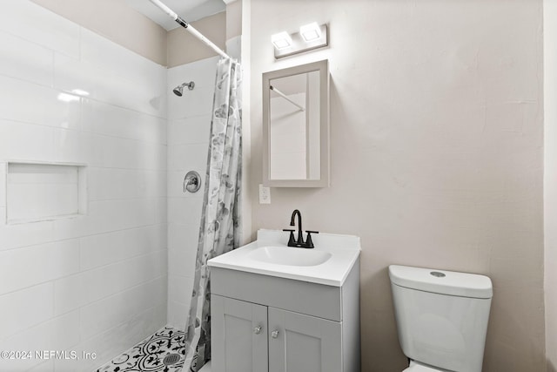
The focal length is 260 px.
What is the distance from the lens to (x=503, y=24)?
1.21 m

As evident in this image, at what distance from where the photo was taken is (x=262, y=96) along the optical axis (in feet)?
5.65

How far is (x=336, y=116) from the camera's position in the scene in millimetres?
1556

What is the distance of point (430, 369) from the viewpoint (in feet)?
3.57

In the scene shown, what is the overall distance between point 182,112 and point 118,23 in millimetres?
703

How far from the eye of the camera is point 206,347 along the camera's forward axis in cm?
157

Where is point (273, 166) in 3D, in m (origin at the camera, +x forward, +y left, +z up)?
(1.66, 0.03, 0.12)

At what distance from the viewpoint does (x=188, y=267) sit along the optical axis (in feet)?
6.93

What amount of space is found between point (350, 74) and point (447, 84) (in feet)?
1.64

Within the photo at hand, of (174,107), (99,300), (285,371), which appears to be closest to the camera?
(285,371)

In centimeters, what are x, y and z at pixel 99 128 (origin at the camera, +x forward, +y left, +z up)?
(171, 117, 37)

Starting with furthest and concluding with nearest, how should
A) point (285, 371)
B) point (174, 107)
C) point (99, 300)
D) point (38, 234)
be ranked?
point (174, 107) → point (99, 300) → point (38, 234) → point (285, 371)

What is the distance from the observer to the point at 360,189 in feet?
4.91

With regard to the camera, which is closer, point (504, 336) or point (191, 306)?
point (504, 336)

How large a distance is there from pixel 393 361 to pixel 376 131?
125 cm

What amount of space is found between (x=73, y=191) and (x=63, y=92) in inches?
22.7

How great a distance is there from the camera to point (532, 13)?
1162 mm

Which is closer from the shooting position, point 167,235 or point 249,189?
point 249,189

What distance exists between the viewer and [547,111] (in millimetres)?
1115

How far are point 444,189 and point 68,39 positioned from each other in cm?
225

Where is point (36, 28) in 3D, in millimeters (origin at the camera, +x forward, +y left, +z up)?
(1396, 1287, 840)

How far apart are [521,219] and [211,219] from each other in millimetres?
1540

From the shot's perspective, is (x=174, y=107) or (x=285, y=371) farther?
(x=174, y=107)
